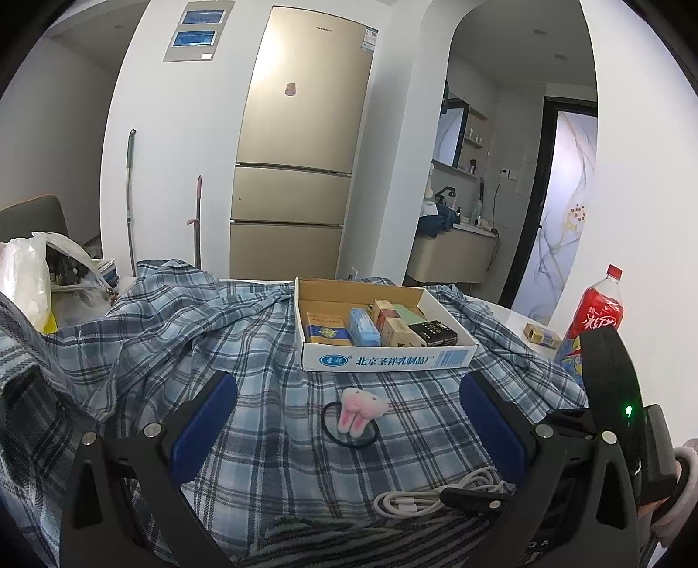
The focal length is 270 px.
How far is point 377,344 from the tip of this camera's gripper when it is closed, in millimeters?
184

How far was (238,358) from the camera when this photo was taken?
0.959 ft

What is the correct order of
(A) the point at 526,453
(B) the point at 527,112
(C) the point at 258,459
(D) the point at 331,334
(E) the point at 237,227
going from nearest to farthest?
(A) the point at 526,453
(C) the point at 258,459
(D) the point at 331,334
(E) the point at 237,227
(B) the point at 527,112

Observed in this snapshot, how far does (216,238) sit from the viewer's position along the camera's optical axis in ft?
4.895

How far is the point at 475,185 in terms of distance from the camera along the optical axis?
205.9 cm

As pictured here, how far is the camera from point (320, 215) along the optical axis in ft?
3.914

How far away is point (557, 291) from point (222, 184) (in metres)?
2.390

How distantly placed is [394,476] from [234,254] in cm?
112.8

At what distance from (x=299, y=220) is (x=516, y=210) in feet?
5.755

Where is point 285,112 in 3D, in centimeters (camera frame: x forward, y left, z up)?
(91.2, 26.4, 76.3)

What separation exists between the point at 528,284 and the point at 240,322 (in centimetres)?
213.8

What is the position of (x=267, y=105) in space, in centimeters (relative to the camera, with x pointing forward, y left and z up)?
(86.8, 33.7, 78.2)

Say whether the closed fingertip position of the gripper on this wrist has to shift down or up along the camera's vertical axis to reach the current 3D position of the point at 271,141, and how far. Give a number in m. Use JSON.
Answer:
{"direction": "up", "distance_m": 0.671}

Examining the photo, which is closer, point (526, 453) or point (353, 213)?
point (526, 453)

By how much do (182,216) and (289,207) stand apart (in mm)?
779

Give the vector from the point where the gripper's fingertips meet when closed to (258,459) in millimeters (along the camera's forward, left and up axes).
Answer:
(51, 75, -101)

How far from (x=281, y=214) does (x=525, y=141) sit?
6.720 ft

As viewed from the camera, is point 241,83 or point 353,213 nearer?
point 241,83

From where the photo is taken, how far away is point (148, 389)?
19.2 centimetres

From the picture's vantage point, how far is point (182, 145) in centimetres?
115.1

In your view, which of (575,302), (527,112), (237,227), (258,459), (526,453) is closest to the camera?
(526,453)

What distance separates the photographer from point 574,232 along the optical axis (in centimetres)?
138.7

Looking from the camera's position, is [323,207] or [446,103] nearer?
[323,207]

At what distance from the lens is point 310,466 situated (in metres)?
0.184

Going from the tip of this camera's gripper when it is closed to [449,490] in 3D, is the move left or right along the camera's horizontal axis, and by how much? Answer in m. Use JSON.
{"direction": "right", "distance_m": 0.072}

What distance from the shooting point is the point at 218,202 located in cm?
140.1

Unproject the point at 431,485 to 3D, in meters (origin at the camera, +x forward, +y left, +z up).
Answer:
(0.181, -0.071, -0.165)
